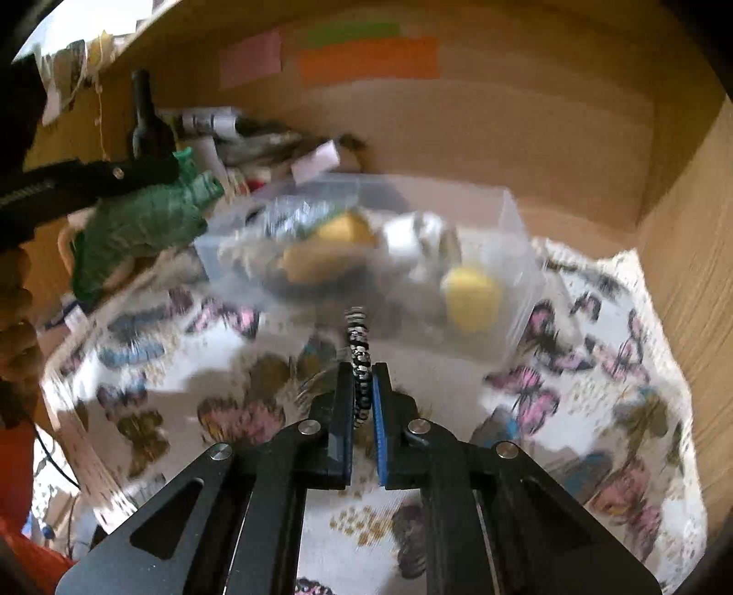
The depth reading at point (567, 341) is 181 millimeters.
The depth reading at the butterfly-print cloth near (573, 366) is 162 millimeters.
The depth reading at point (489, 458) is 65 millimeters.
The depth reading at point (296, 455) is 68 millimeters.
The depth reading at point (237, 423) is 143 millimeters.
